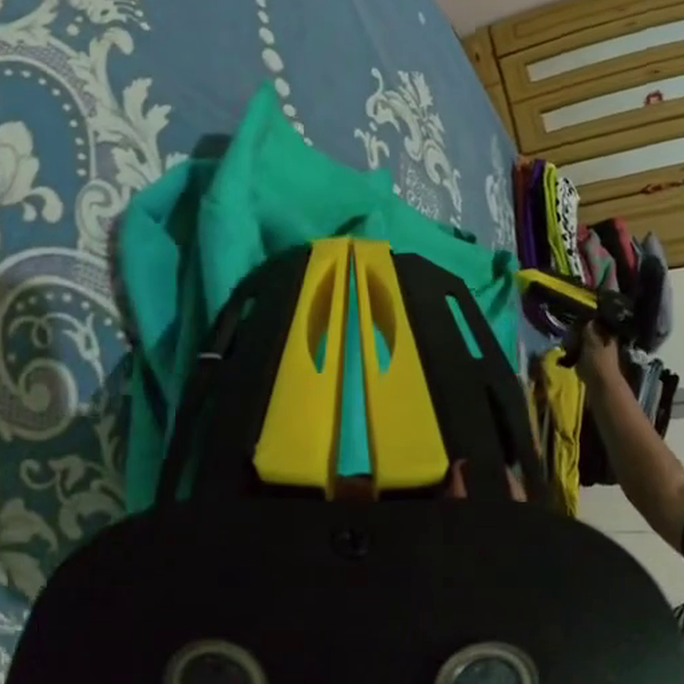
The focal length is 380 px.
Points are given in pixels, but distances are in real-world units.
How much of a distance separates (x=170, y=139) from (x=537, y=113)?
2623 mm

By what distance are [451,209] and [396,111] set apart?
0.199 metres

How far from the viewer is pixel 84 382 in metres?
0.174

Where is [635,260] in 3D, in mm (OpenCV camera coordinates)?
(1226, -275, 1254)

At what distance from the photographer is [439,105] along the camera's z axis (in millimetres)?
563

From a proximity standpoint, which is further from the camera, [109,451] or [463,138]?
[463,138]

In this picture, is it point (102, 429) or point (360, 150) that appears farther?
point (360, 150)

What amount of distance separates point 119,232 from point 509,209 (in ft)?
3.190

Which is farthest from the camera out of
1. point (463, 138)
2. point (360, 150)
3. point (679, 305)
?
point (679, 305)

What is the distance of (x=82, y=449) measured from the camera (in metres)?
0.171

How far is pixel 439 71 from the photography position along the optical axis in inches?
22.80

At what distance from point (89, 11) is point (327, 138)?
0.791 feet

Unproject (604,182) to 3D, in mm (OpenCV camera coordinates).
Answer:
(1534, -843, 1708)

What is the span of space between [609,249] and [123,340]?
1.688 m

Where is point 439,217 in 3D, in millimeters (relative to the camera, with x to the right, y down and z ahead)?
(150, -186, 536)

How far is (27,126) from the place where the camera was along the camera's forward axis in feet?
0.442

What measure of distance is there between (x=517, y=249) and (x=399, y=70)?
25.51 inches

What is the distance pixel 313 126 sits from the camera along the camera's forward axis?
313 mm

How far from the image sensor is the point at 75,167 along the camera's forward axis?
161mm

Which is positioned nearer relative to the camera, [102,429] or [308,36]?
[102,429]

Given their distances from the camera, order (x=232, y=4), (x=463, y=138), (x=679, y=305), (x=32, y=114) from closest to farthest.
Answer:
(x=32, y=114), (x=232, y=4), (x=463, y=138), (x=679, y=305)

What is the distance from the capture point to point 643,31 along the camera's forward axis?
1.378 metres

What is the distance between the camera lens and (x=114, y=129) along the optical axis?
0.573ft
